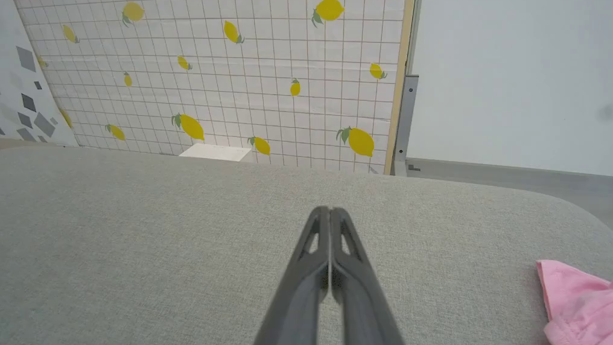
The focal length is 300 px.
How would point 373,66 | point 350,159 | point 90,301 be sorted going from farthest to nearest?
point 350,159, point 373,66, point 90,301

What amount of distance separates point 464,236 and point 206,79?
0.79 meters

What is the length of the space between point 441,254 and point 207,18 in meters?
0.78

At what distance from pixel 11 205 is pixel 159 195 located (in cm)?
17.5

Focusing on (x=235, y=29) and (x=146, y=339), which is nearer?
(x=146, y=339)

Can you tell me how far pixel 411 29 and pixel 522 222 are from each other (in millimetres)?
515

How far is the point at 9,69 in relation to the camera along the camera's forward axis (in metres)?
1.02

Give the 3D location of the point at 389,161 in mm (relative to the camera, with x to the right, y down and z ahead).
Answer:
(231, -29, 822)

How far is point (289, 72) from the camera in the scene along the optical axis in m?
0.79

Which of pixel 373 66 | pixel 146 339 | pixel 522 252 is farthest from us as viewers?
pixel 373 66

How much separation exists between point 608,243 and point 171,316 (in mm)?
431

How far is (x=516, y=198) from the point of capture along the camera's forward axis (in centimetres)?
36.1

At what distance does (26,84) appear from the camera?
1035 millimetres

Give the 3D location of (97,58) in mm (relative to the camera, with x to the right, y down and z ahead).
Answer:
(-625, -342, 919)

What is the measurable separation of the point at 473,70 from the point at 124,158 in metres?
0.86

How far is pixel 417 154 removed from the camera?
3.184 feet

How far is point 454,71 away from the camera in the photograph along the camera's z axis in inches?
32.66

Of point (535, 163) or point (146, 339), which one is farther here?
point (535, 163)

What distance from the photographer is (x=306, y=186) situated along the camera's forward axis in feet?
1.22

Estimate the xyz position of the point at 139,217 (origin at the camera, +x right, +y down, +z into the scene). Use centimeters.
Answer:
(-17.8, 4.8, 32.2)

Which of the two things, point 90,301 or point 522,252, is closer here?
point 90,301

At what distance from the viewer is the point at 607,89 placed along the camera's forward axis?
751 millimetres

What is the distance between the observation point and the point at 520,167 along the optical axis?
2.971ft
